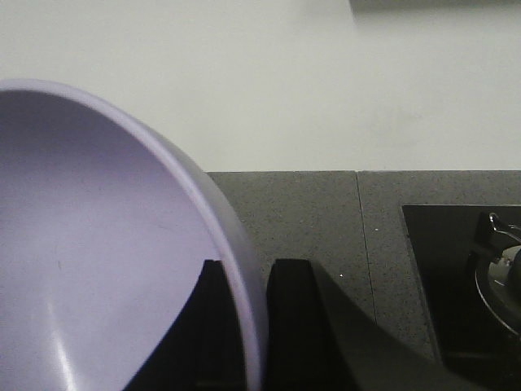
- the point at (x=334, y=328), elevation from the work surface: 33.2 cm
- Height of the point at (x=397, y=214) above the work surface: 0.0 cm
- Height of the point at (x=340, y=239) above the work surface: 0.0 cm
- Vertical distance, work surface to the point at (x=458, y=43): 21.3 cm
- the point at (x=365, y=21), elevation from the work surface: 25.1 cm
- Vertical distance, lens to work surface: 40.1 cm
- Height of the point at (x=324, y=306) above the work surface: 32.8 cm
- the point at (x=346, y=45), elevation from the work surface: 21.8 cm
